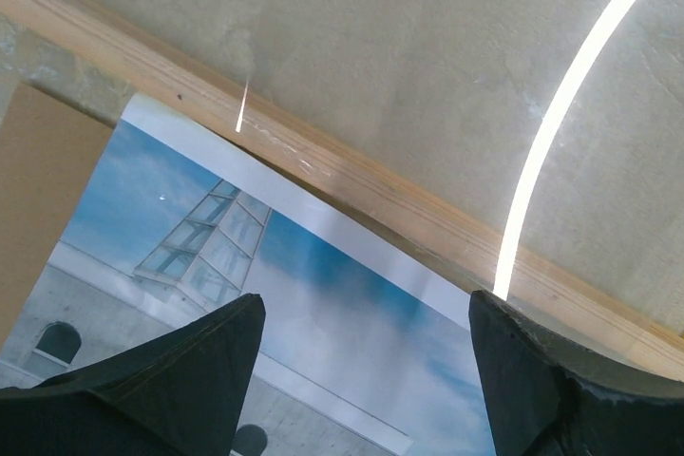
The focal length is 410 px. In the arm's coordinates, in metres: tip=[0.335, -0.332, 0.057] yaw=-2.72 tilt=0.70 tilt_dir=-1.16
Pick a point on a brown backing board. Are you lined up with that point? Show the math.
Brown backing board: pixel (50, 142)
Spot straight below the gripper: (370, 277)
Gap right in the picture ≈ -0.134 m
Gap up in the picture ≈ 0.059 m
Picture right, in the arm's axes = (cos(yaw), sin(yaw)) = (cos(-2.72), sin(-2.72)) = (-0.912, -0.409)
Picture up, in the arm's axes = (-sin(yaw), cos(yaw)) = (0.409, -0.912)
Move = gap right * picture right + gap up * picture up = -0.134 * (-0.912, -0.409) + 0.059 * (0.409, -0.912) = (0.146, 0.001) m
Goal = tip + move = (0.335, -0.332) + (0.146, 0.001) = (0.481, -0.331) m
Length of the move = sqrt(0.146^2 + 0.001^2) = 0.146 m
Lined up (within 0.02 m)? 0.146 >= 0.02, so no
